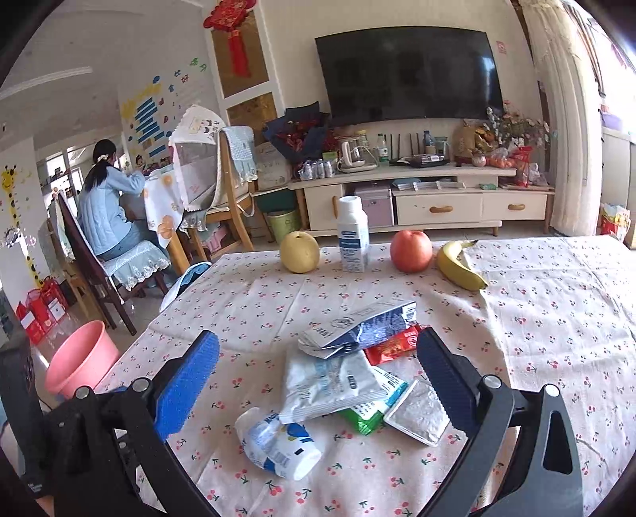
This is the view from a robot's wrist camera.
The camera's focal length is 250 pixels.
From the camera's perspective, is 'to the right of the banana' a wrong description of where the white bottle seen at (352, 218) is?
A: no
B: yes
B

If the banana were nudged slightly to the right from the camera's view, would the banana and the white bottle seen at (352, 218) end up closer together or further apart?
A: further apart
B: closer together
A

